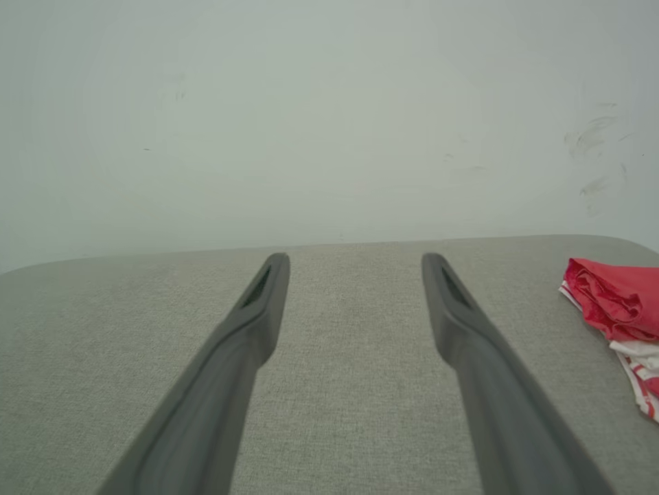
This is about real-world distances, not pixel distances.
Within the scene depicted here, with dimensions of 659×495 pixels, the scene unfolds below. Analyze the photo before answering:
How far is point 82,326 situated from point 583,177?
802 millimetres

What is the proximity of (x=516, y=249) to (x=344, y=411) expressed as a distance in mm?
331

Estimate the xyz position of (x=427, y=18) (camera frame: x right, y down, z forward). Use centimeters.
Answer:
(16.0, -37.6, 52.8)

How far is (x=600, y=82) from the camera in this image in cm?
51.2

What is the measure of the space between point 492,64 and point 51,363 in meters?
0.72

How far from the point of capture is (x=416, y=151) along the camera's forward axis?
0.61 m

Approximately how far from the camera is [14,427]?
278 millimetres

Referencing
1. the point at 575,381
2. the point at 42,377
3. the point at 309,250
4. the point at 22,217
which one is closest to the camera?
the point at 575,381

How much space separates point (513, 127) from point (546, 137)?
62mm

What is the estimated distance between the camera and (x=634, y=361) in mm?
237

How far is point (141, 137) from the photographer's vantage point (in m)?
0.70

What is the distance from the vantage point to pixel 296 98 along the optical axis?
61.6 centimetres

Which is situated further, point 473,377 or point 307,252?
point 307,252

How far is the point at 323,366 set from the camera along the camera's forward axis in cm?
28.5

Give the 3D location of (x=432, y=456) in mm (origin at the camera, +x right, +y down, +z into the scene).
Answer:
(66, 134, 209)

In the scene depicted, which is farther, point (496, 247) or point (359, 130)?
point (359, 130)

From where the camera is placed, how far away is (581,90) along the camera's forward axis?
1.712ft

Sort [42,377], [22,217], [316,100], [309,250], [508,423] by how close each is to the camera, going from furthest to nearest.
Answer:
[22,217], [316,100], [309,250], [42,377], [508,423]

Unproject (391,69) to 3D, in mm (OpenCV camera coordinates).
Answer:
(107, -309, 567)

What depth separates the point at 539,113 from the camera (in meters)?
0.55

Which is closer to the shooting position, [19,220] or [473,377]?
[473,377]

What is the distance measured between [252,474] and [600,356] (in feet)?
0.92

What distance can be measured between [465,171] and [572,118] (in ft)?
0.65
